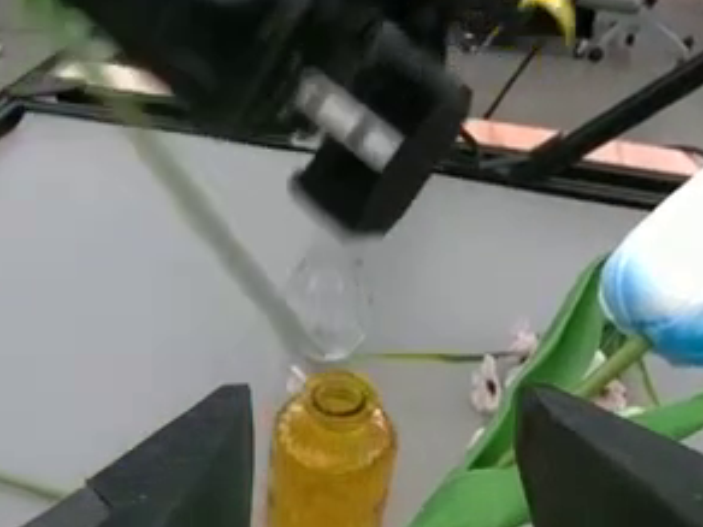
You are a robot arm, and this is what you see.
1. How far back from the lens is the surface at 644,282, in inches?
6.6
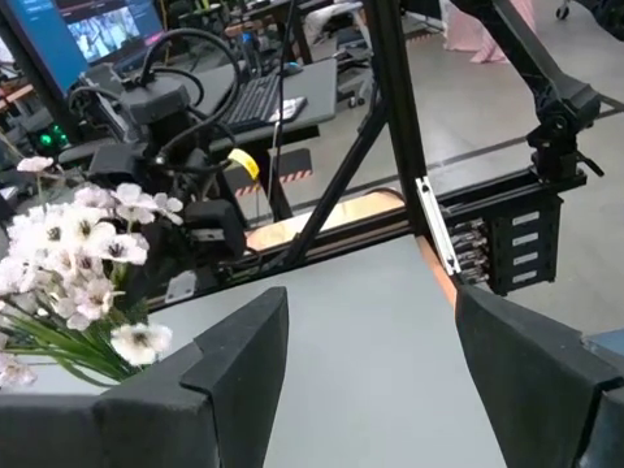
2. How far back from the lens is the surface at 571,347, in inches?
2.7
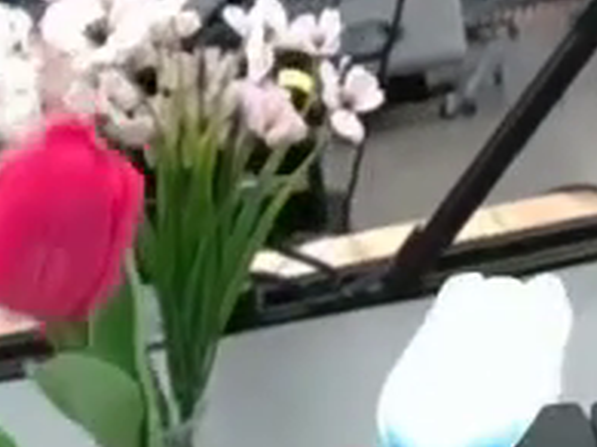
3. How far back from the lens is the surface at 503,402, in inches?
7.2
